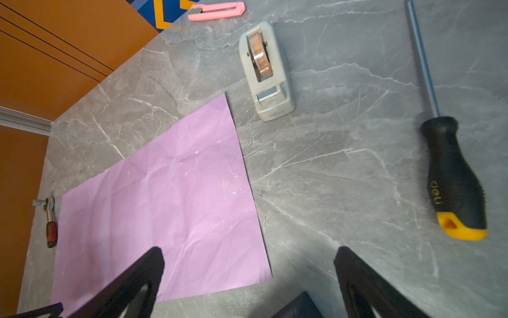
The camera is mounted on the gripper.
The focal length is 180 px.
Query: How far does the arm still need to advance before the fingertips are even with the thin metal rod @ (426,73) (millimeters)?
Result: 138 millimeters
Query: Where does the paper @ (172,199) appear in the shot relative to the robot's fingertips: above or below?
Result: above
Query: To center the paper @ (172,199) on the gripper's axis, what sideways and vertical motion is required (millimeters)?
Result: 131 millimeters left, then 120 millimeters down
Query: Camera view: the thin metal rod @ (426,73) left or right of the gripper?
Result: right
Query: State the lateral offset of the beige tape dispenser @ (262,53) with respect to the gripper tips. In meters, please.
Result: 0.020 meters right
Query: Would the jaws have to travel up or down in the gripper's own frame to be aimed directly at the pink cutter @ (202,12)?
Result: up
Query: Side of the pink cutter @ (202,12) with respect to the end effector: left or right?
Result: left
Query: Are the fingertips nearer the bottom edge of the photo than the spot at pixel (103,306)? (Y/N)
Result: N
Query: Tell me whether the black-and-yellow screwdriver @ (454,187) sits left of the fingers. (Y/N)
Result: N
